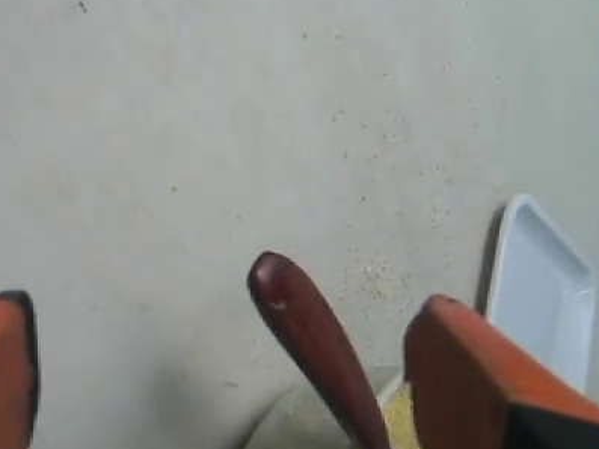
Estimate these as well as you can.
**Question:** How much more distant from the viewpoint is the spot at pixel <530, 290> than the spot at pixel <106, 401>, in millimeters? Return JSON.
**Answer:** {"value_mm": 270}

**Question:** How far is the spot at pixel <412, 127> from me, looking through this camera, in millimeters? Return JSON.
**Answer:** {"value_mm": 342}

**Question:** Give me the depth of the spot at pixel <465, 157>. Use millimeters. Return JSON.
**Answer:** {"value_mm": 391}

